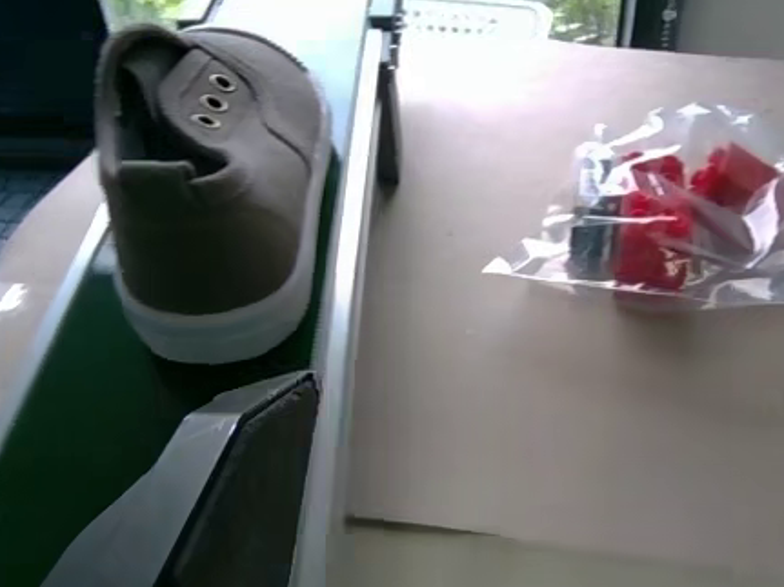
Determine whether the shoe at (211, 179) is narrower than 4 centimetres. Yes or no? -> no
